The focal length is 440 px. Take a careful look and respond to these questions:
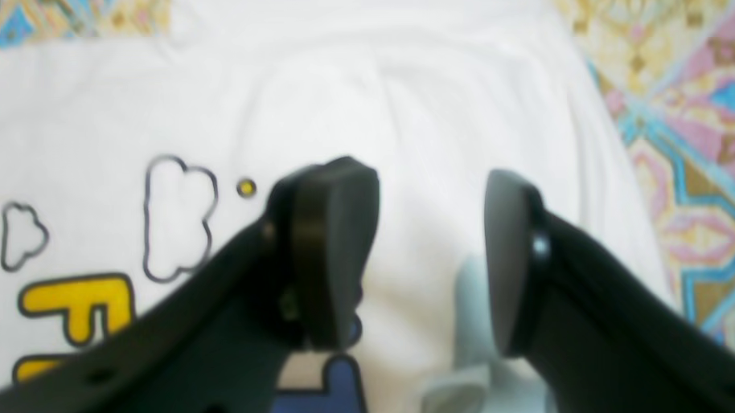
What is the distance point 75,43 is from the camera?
0.942 feet

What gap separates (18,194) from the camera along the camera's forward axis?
0.276m

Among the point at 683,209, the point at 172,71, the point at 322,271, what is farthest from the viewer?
the point at 172,71

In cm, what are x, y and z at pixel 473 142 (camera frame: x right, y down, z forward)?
(5.4, -3.2, 21.8)

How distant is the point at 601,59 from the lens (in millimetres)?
211

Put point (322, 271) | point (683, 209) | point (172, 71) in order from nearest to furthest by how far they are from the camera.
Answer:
point (322, 271)
point (683, 209)
point (172, 71)

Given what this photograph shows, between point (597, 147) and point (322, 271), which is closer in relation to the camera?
point (322, 271)

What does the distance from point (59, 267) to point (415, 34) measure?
23.4 cm

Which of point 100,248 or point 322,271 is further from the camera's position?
point 100,248

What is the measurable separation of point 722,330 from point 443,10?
0.675 feet

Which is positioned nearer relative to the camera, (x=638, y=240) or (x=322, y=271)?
(x=322, y=271)

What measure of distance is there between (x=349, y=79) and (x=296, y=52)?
35mm

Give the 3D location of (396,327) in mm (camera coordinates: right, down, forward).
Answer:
(14, 58, 210)

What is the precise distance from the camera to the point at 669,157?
0.639 ft

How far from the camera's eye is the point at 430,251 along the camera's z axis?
8.39 inches

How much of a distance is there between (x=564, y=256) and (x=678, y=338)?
0.076 ft

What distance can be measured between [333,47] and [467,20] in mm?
73

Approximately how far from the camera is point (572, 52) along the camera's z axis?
21.5cm

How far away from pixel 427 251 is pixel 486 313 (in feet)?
0.134

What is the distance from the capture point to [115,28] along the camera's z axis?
0.282m

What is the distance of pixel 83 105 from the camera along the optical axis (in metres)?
0.277

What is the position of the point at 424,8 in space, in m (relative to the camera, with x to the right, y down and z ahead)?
(0.031, -0.106, 0.239)

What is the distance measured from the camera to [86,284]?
0.254 meters
